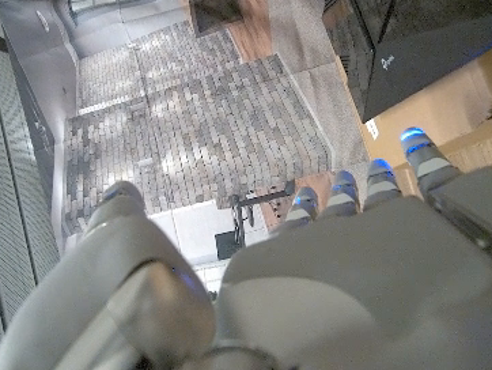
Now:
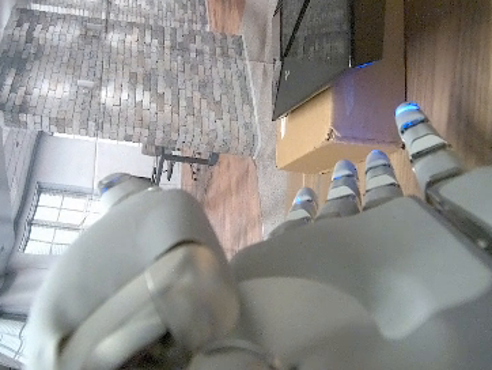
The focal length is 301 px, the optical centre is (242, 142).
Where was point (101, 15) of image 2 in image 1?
[140, 94]
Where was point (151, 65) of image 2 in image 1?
[199, 120]
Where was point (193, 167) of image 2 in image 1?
[273, 204]
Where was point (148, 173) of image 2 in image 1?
[230, 226]
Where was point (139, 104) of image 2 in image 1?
[199, 161]
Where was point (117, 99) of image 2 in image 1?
[178, 166]
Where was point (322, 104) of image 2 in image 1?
[457, 77]
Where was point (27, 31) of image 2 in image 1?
[83, 136]
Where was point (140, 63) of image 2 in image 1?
[189, 122]
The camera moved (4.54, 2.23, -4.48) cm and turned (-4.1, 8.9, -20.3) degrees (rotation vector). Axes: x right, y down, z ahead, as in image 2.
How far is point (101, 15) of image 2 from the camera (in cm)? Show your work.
Match in image 1: (140, 94)
Lens distortion: small, but non-square pixels can throw off triangulation
Estimated depth ≈ 75.8 cm
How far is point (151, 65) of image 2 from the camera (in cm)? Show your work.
Match in image 1: (199, 120)
Lens distortion: small, but non-square pixels can throw off triangulation
Estimated depth ≈ 76.3 cm
